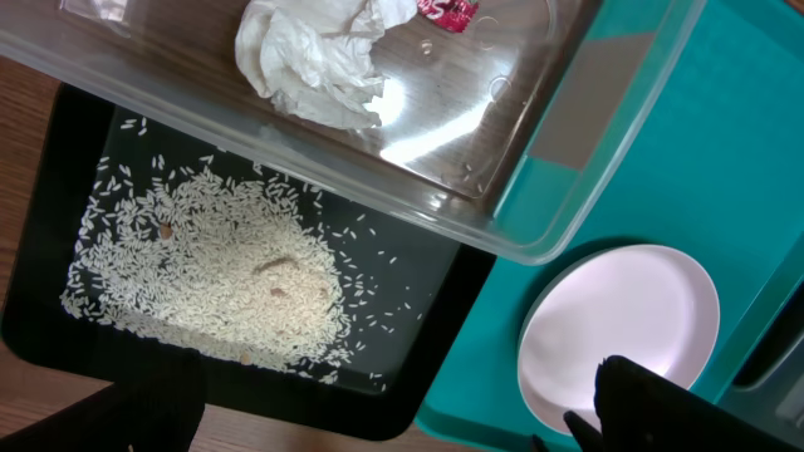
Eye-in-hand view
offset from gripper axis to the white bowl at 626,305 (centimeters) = 19.5 to the right, 14.5 down
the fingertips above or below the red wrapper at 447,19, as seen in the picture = below
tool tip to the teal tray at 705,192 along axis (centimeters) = 24.9
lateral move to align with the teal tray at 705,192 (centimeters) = 25.5 to the right
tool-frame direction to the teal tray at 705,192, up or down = down
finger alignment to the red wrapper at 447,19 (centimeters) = 2.8 to the right, 7.7 up
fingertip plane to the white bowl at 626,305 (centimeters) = 21.8
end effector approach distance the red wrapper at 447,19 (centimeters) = 21.9
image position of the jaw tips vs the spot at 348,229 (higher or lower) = lower
